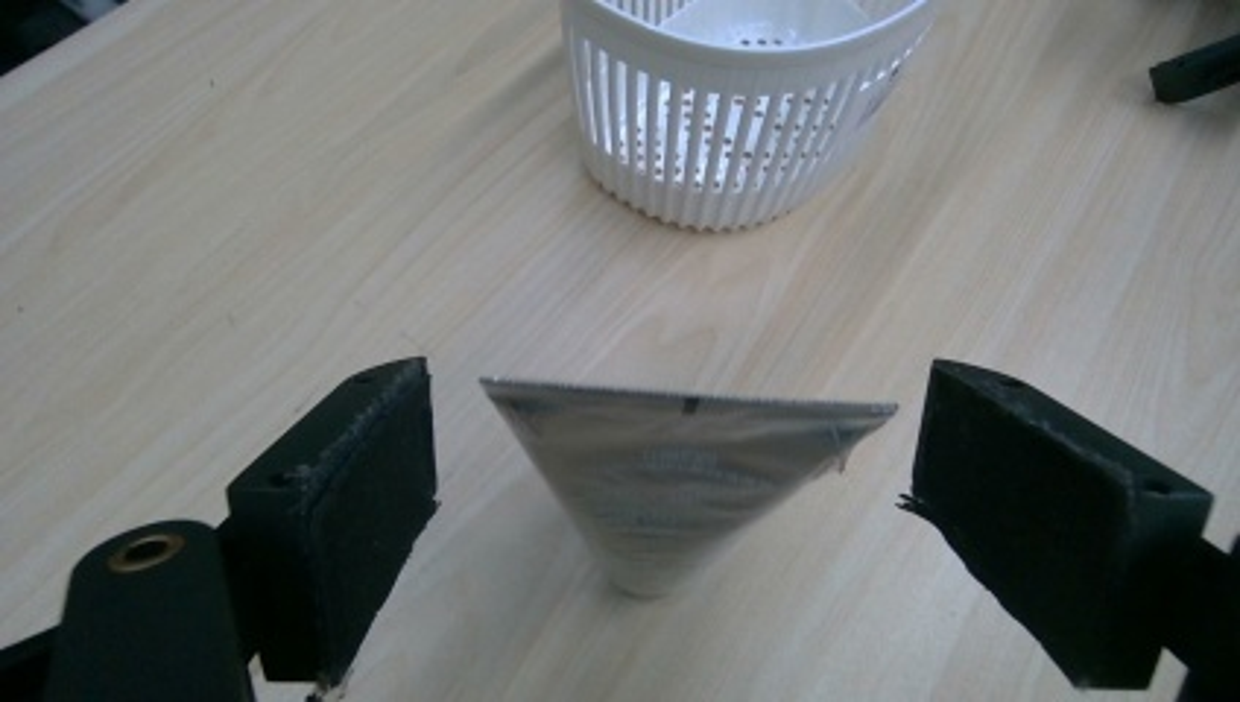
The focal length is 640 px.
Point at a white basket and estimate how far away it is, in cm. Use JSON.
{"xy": [747, 100], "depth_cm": 20.2}
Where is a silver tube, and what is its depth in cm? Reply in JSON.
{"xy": [674, 475], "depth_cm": 11.5}
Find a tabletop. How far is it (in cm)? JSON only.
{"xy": [220, 220], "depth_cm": 28.1}
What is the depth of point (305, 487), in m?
0.065
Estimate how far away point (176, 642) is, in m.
0.051
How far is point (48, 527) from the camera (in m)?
0.223
